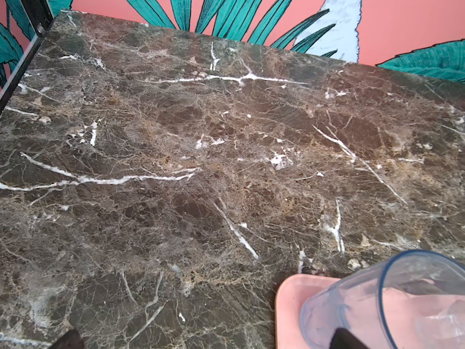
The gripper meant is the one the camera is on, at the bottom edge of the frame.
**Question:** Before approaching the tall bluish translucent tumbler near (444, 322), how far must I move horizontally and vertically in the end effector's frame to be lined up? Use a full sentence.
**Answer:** In the gripper frame, pointing the fingers straight at the tall bluish translucent tumbler near (444, 322) calls for a shift of 7.0 inches to the right and 2.8 inches down.

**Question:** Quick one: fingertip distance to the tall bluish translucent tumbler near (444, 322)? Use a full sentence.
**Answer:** The separation between the fingertips and the tall bluish translucent tumbler near (444, 322) measures 8.0 inches.

